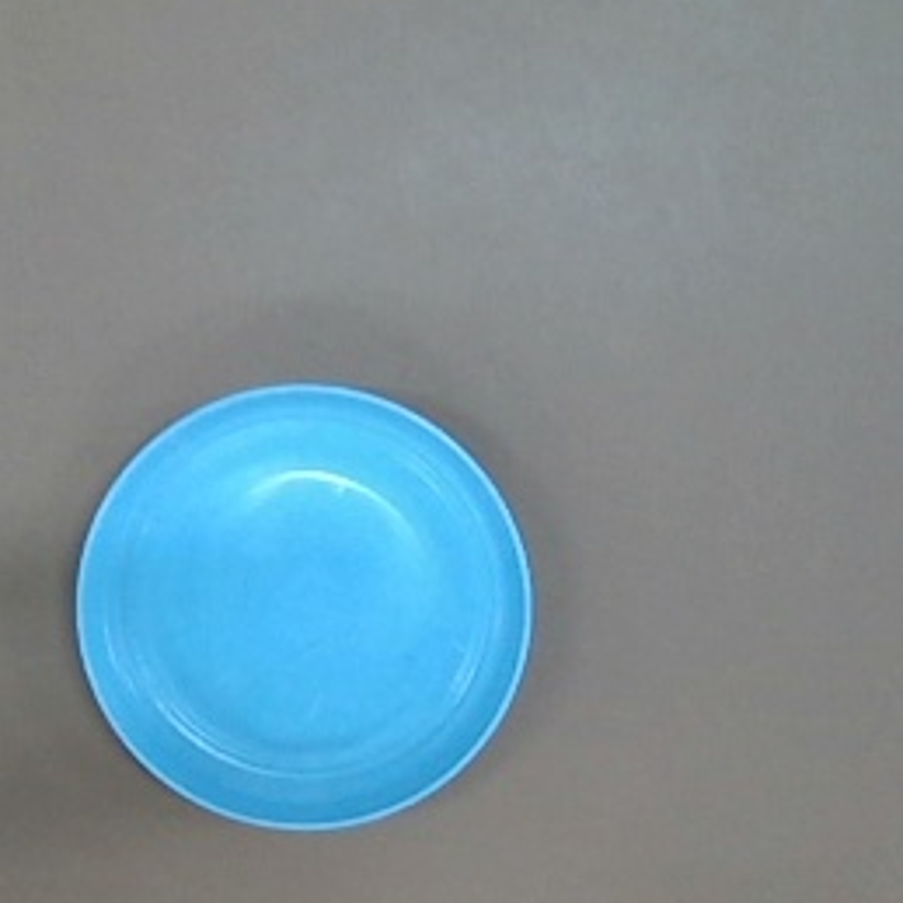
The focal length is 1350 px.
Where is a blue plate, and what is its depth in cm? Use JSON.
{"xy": [308, 604], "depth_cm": 60.5}
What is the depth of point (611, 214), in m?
0.571
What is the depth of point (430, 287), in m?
0.579
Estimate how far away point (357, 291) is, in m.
0.579
